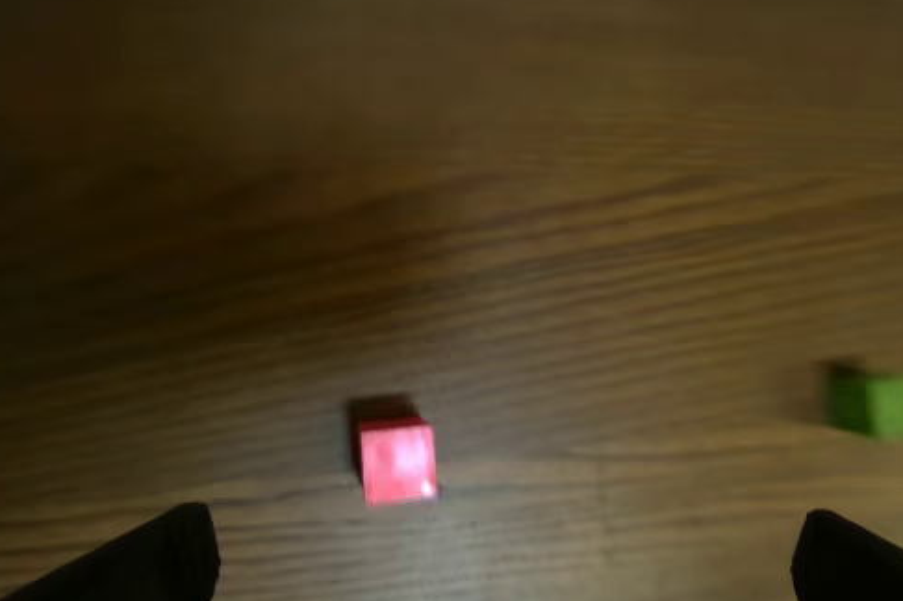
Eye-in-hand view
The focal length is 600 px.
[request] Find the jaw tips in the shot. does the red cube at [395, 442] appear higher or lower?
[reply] The red cube at [395, 442] is higher in the shot.
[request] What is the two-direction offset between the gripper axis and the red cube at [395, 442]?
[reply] The alignment correction needed for the red cube at [395, 442] in gripper coordinates is 0.046 meters to the left and 0.069 meters down.
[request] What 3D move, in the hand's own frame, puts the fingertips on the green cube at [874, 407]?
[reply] Measured from the fingertips in the gripper frame, the green cube at [874, 407] lies 0.171 meters to the right, 0.092 meters down and 0.181 meters forward.
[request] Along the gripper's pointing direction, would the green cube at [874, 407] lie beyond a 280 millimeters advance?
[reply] no
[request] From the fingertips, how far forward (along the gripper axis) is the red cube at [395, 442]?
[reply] The remaining forward travel before the fingers are even with the red cube at [395, 442] is 0.112 meters.
